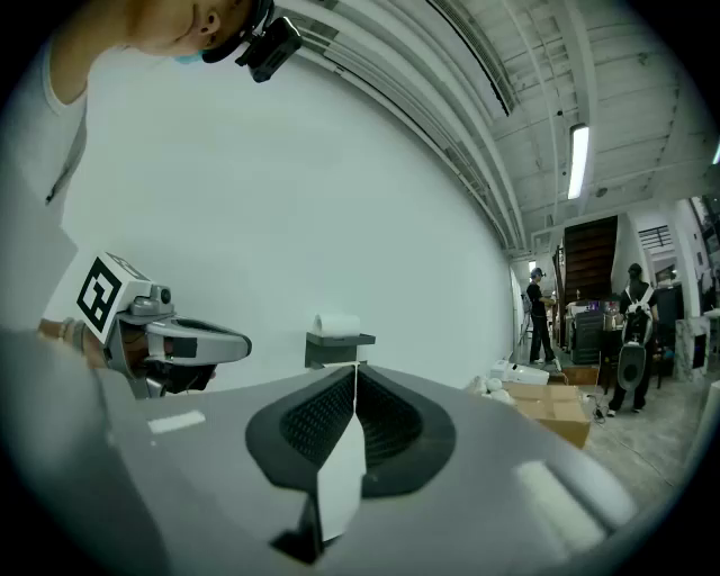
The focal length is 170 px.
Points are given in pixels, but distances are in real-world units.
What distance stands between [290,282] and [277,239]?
0.113 m

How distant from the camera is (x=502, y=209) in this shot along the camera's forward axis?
5.249 ft

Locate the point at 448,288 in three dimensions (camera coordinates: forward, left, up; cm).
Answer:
(84.3, -47.2, -2.7)

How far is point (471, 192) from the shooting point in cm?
143.4

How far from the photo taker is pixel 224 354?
0.423 feet

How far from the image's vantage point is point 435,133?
111.5cm

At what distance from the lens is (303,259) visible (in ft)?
1.385

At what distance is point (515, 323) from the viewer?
213.6 centimetres

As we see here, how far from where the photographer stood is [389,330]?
0.569 meters

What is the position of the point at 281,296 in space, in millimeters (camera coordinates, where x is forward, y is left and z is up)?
(382, 184, -31)

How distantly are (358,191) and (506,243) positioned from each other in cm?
292.8

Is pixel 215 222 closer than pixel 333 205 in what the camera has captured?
Yes

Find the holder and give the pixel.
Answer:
(338, 350)

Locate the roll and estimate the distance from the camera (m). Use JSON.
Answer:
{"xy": [335, 326], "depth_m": 0.415}

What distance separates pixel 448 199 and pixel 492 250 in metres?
1.037

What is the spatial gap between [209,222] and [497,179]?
2.425 m

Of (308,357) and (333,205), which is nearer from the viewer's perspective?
(308,357)

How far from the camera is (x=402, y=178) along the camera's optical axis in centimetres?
72.7

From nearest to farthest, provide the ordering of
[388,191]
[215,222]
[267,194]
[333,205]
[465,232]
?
[215,222]
[267,194]
[333,205]
[388,191]
[465,232]
